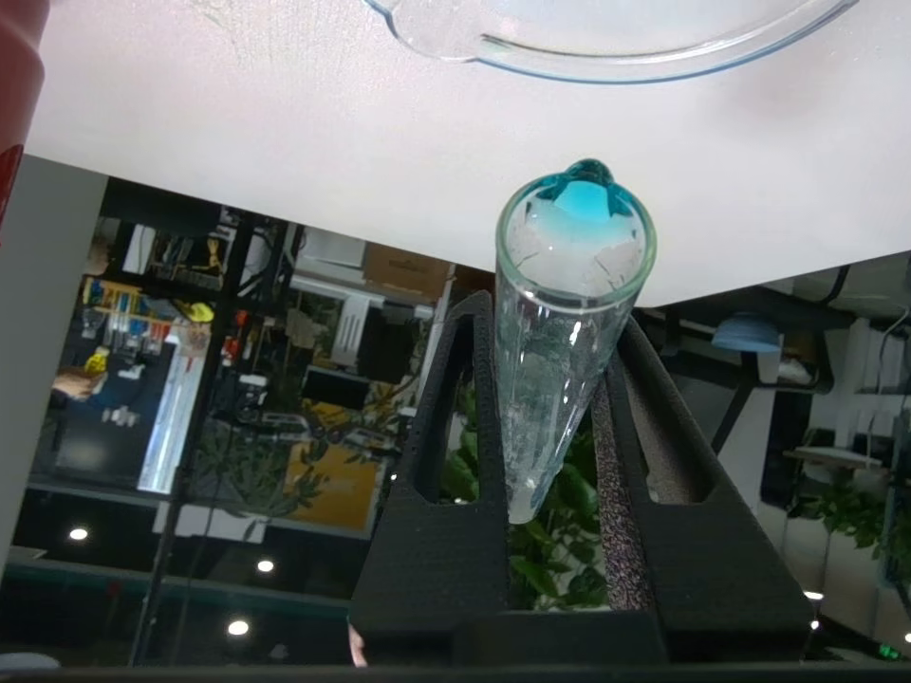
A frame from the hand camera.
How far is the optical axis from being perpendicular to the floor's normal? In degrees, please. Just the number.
5
